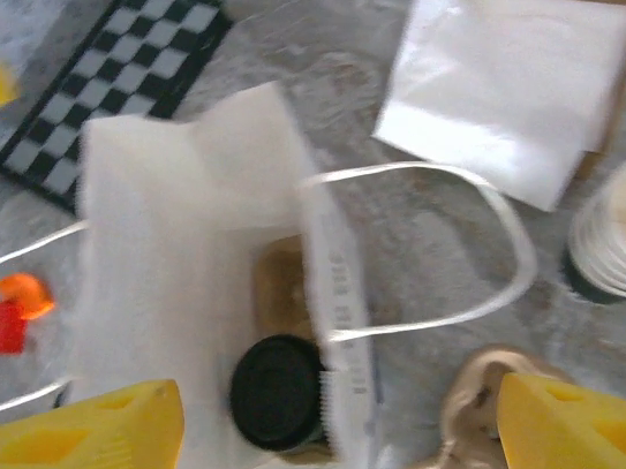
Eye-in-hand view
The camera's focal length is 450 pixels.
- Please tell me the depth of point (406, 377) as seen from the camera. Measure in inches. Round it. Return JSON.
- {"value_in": 18}
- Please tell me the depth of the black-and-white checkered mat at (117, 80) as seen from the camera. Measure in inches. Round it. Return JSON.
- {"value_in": 25}
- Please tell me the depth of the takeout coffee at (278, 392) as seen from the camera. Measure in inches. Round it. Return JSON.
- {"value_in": 14}
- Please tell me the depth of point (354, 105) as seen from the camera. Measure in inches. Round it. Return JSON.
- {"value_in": 22}
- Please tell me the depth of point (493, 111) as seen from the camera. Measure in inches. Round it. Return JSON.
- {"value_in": 18}
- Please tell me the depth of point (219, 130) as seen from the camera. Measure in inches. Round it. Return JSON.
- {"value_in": 10}
